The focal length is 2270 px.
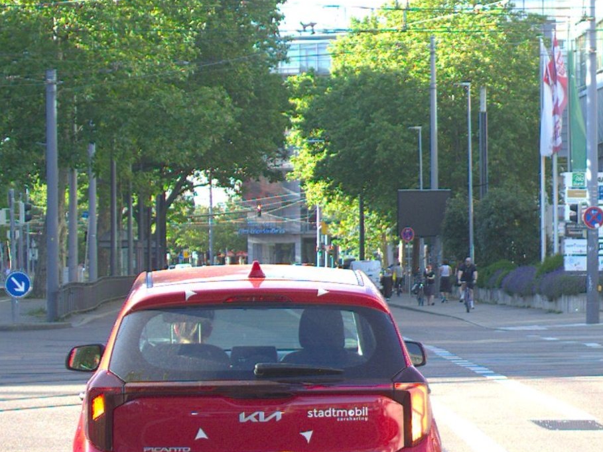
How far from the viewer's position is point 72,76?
61.8 metres

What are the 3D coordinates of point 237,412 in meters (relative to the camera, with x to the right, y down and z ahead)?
(-0.26, 0.75, 9.18)

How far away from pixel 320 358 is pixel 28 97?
5412 cm

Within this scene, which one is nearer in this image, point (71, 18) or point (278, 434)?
point (278, 434)

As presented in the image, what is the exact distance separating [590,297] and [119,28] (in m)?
16.0

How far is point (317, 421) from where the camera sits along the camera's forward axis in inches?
363

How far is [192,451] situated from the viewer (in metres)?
9.22

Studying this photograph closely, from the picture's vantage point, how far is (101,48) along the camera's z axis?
63.8m

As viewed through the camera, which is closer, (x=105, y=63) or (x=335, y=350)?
(x=335, y=350)

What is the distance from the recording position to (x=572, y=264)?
7187 centimetres

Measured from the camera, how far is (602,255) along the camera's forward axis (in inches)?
2659

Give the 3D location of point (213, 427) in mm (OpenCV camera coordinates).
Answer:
(-354, 809, 9219)

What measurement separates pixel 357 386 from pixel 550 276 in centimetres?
6456

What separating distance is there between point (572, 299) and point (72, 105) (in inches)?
654

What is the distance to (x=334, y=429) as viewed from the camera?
9.21m

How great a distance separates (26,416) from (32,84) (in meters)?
40.8

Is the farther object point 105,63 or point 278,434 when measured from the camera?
point 105,63

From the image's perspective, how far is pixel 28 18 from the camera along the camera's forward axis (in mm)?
64140

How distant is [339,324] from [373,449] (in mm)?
557

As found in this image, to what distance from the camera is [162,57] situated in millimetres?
63254

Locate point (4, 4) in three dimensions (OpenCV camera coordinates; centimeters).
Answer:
(-826, -613, 6400)
